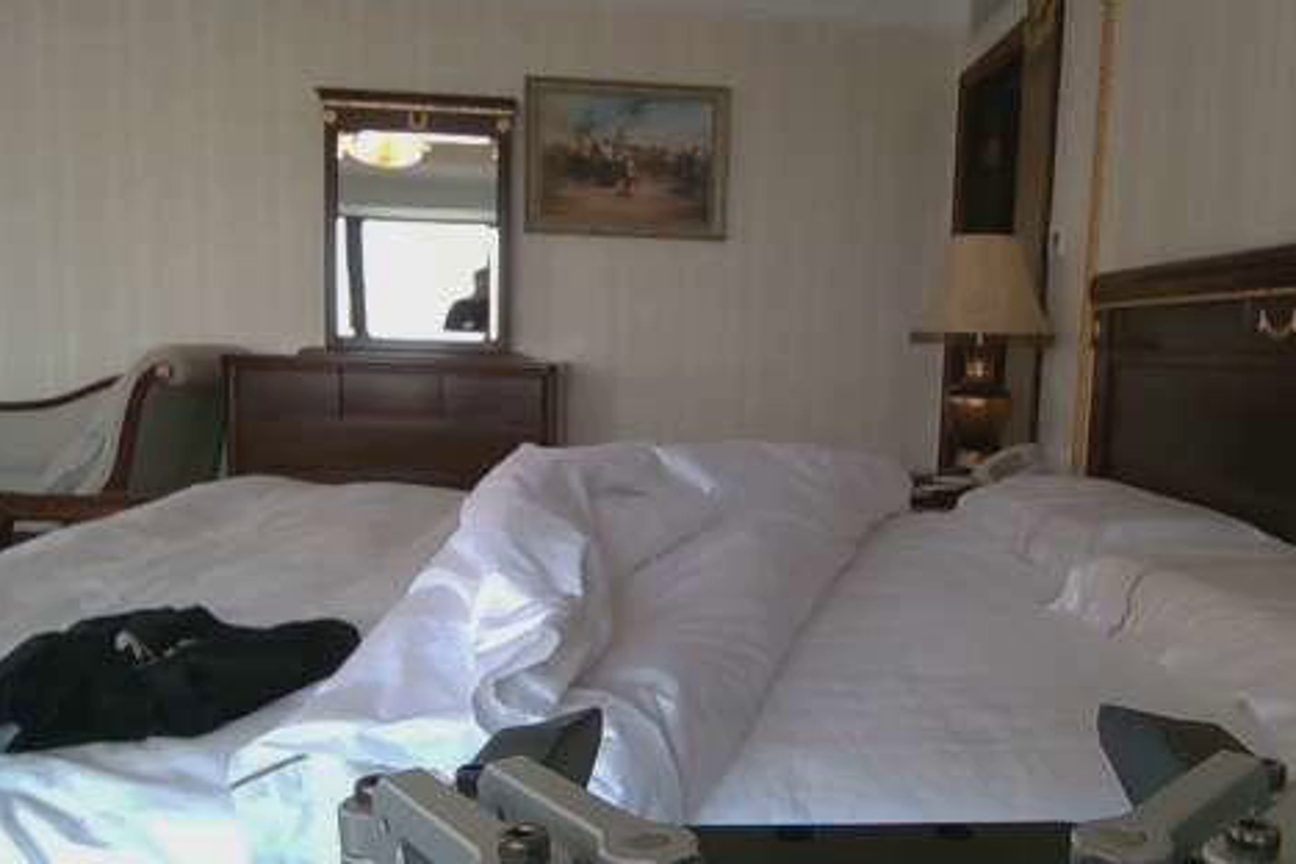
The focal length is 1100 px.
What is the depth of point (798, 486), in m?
1.73
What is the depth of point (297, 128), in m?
4.15
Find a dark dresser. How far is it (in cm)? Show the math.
Position in the image: (330, 416)
Edge pixels: (227, 416), (556, 422)
Span in the image = sqrt((556 - 227)^2 + (422 - 416)^2) = 329 px
Actual span ≈ 114.3 cm
Depth = focal length * actual span / span in the image = 1100 * 114.3 / 329 = 382.2 cm
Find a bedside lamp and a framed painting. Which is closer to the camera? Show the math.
Bedside lamp: at (990, 300), depth ≈ 316.5 cm
Framed painting: at (627, 159), depth ≈ 431.2 cm
Depths: 316.5 < 431.2
Closer: bedside lamp
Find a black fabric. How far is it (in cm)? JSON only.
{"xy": [153, 671], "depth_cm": 97.6}
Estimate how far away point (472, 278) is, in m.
4.28
